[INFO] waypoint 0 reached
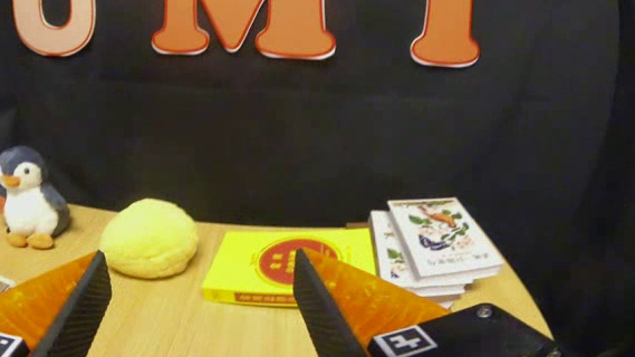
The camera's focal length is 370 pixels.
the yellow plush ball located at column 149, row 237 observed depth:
20.1 in.
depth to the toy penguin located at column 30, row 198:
20.2 in.
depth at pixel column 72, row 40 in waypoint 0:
24.1 in.
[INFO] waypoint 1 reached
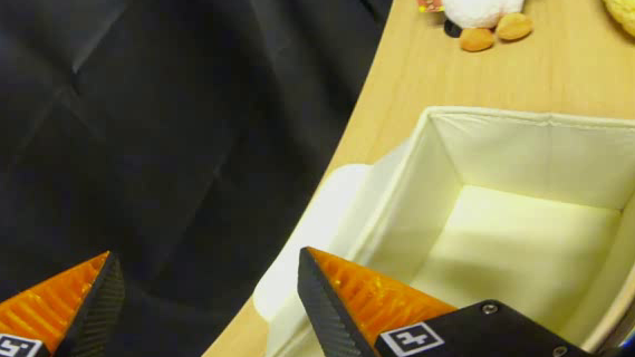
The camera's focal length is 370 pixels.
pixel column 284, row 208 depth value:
35.1 in.
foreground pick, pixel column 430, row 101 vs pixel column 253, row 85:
Pixel column 430, row 101.
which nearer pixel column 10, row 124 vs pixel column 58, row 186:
Pixel column 10, row 124.
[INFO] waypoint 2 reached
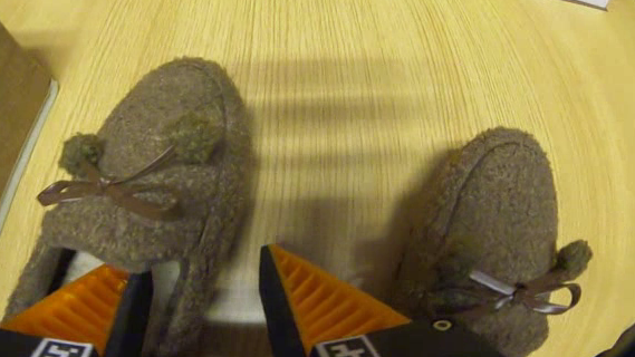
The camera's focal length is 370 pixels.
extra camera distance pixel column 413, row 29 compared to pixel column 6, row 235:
2.8 in.
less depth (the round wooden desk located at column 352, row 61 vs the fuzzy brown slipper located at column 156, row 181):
The fuzzy brown slipper.
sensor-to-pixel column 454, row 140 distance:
8.8 in.
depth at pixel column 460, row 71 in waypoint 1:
18.2 in.
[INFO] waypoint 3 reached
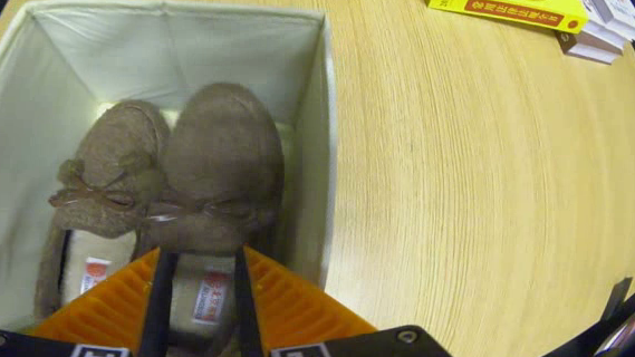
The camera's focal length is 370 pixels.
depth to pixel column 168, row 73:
9.1 in.
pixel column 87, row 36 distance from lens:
7.1 in.
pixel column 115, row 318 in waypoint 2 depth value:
3.5 in.
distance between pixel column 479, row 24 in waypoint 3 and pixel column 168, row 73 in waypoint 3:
15.6 in.
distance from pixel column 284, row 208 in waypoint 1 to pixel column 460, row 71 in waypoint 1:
22.3 in.
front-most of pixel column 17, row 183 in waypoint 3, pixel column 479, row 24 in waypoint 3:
Pixel column 17, row 183 in waypoint 3.
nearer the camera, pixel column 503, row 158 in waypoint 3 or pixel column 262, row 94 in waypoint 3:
Pixel column 262, row 94 in waypoint 3.
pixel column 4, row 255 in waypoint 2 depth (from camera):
6.8 in.
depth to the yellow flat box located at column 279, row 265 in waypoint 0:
21.6 in.
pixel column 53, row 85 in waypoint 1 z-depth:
18.6 in.
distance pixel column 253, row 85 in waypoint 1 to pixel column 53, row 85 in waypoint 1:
16.6 in.
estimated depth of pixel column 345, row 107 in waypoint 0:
27.5 in.
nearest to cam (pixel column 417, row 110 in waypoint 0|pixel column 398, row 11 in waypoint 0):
Pixel column 398, row 11 in waypoint 0.
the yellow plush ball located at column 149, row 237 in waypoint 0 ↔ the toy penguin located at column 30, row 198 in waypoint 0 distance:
10.1 in.
